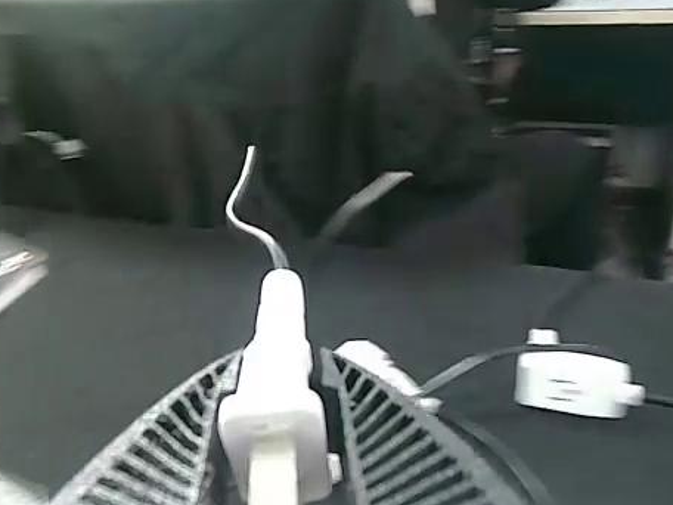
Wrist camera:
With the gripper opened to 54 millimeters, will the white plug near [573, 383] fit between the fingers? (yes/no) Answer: Yes.
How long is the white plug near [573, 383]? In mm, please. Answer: 68
